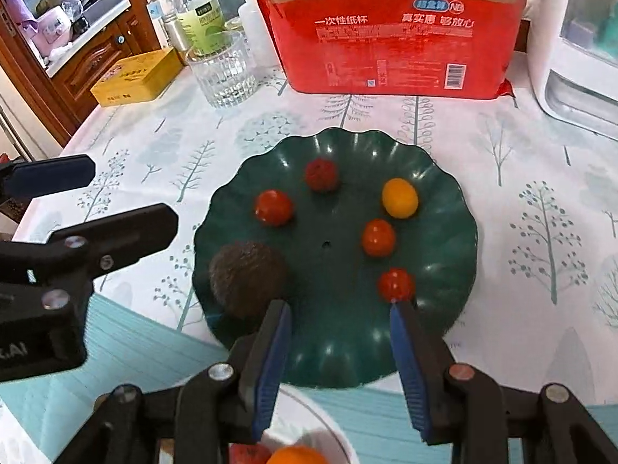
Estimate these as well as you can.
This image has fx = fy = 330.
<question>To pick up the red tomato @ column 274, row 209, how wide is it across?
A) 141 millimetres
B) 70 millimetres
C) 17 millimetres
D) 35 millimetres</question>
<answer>D</answer>
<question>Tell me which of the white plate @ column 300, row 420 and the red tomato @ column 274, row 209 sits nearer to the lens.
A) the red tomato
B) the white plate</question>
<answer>B</answer>
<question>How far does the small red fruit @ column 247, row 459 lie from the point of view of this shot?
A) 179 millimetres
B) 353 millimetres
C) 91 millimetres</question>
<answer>A</answer>
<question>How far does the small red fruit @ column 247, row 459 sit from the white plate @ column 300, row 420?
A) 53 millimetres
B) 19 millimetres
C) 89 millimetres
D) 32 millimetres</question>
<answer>A</answer>
